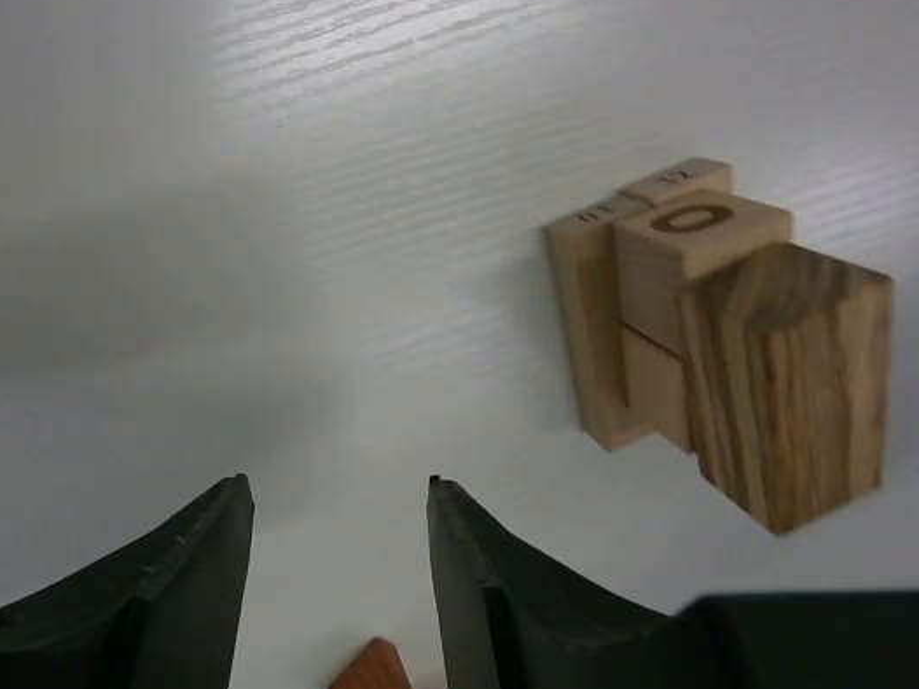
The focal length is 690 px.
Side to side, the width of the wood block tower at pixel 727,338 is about 8.9 centimetres.
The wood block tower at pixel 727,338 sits 14.9 centimetres from the camera.
